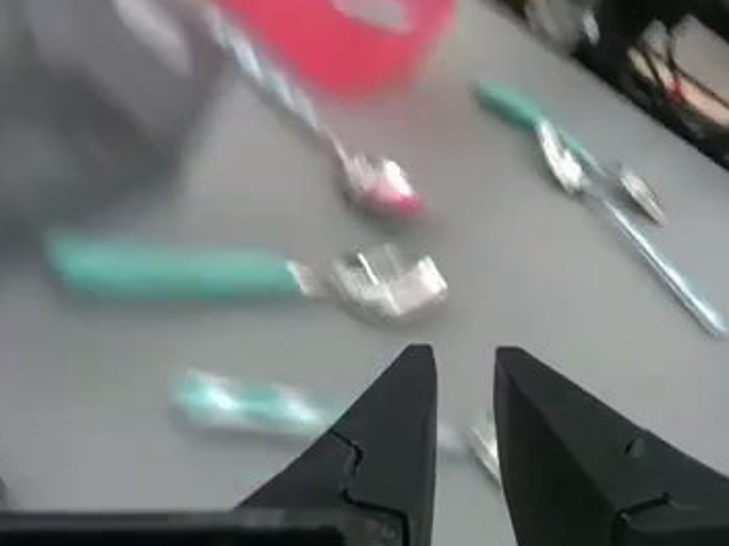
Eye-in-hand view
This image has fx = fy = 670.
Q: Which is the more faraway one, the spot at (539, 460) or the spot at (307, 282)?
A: the spot at (307, 282)
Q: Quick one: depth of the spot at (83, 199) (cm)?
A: 34.1 cm
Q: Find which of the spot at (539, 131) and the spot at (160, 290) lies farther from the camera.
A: the spot at (539, 131)
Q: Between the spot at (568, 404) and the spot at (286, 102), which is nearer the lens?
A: the spot at (568, 404)
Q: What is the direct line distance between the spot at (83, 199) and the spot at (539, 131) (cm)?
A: 35.8 cm
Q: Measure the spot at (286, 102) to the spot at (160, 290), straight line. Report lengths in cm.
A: 17.9 cm
